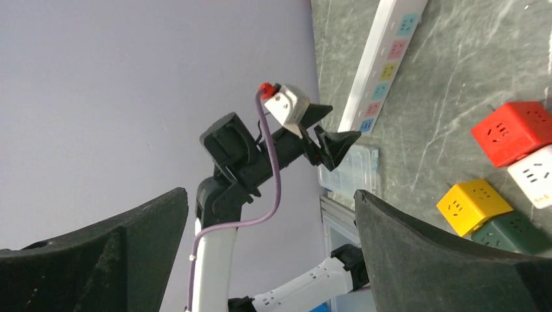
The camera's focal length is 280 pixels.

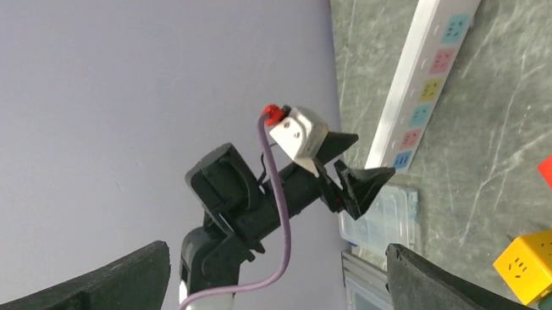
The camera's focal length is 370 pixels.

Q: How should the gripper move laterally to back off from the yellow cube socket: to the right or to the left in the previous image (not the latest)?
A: left
